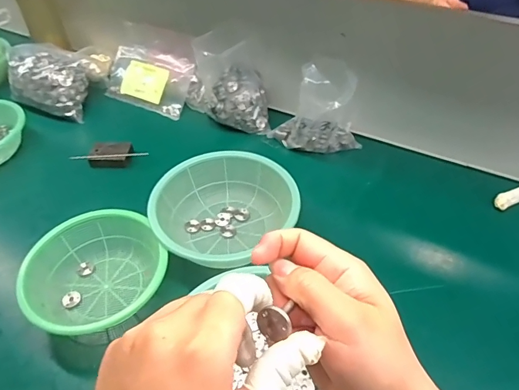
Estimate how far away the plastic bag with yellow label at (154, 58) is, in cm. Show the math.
Opposite edges: (111, 67), (187, 93)
Real size ≈ 15.3 cm
Apparent size = sqrt((187 - 111)^2 + (93 - 67)^2) = 80 px
Focal length ≈ 420 px
Distance from the camera = focal length * real size / apparent size = 420 * 15.3 / 80 = 80.3 cm
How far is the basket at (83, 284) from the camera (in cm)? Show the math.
Opposite edges: (17, 273), (165, 272)
Real size ≈ 17.8 cm
Apparent size = sqrt((165 - 17)^2 + (273 - 272)^2) = 148 px
Distance from the camera = focal length * real size / apparent size = 420 * 17.8 / 148 = 50.5 cm
